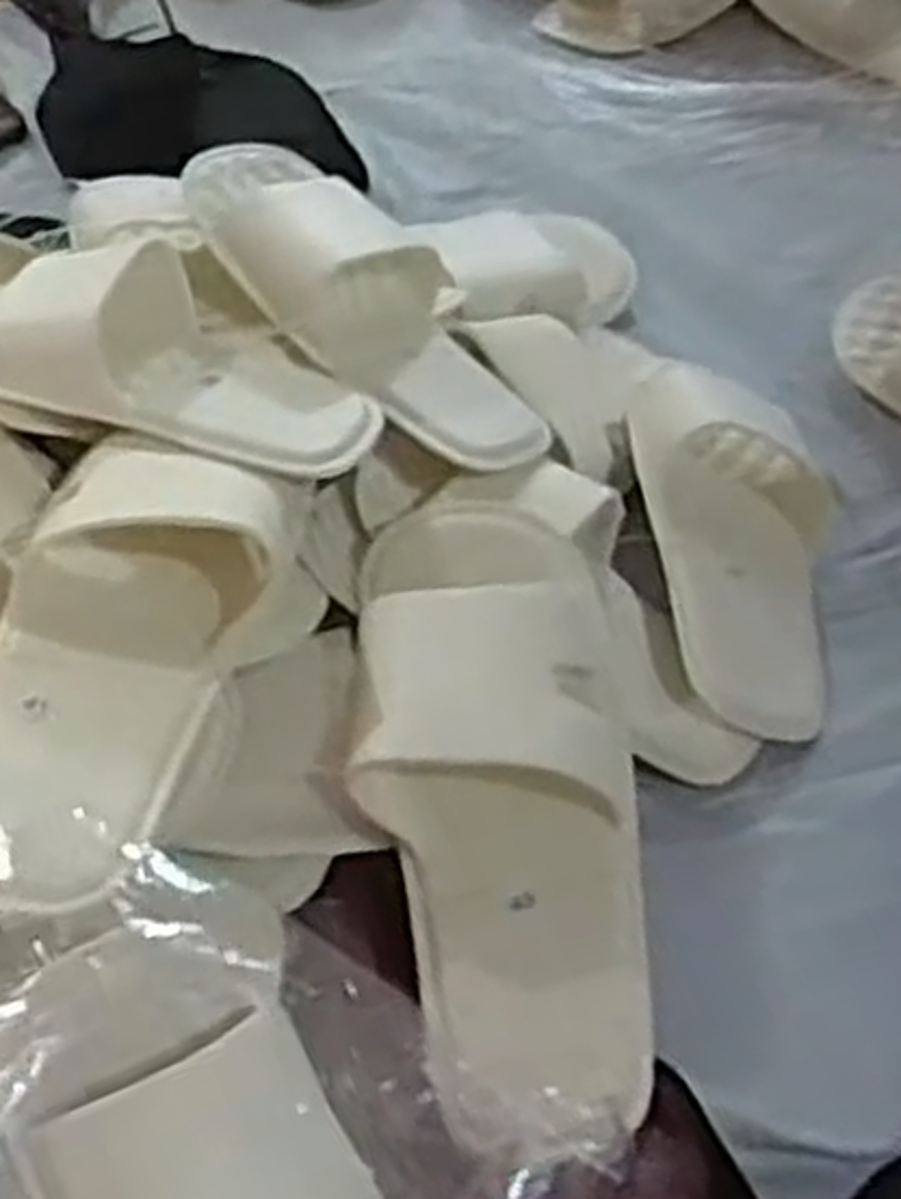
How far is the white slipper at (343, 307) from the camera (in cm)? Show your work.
Edge pixels: (189, 162), (551, 448)
True size across the view ≈ 24.2 cm
Apparent size = √((551 − 189)² + (448 − 162)²) = 461 px
Focal length ≈ 1510 px
Depth = focal length × true size / apparent size = 1510 × 24.2 / 461 = 79.3 cm
